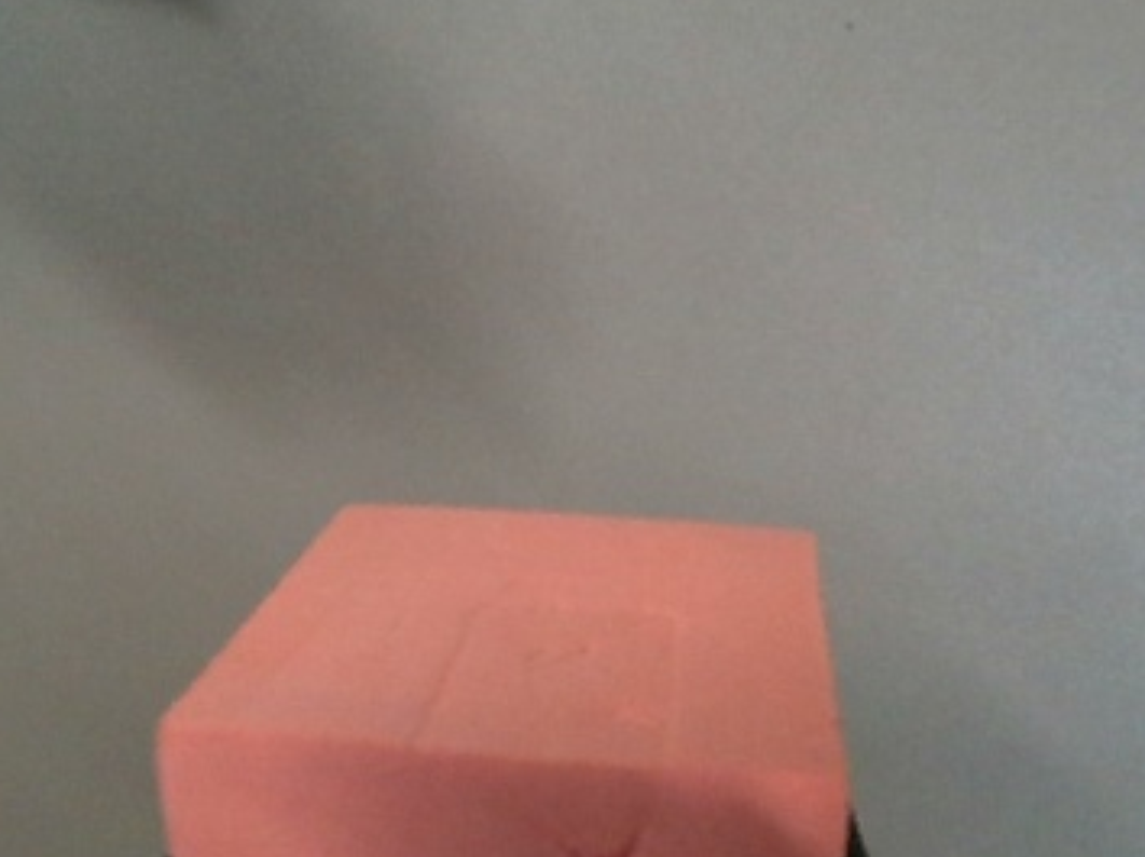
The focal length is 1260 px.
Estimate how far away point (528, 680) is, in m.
0.122
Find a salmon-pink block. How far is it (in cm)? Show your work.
Pixel: (506, 781)
Endpoints: (169, 826), (845, 826)
Size in pixels = 845 − 169 = 676 px
Physical size ≈ 6.2 cm
Distance from the camera = focal length × physical size / size in pixels = 1260 × 6.2 / 676 = 11.6 cm
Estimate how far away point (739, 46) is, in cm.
30.0
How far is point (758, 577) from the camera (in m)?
0.150
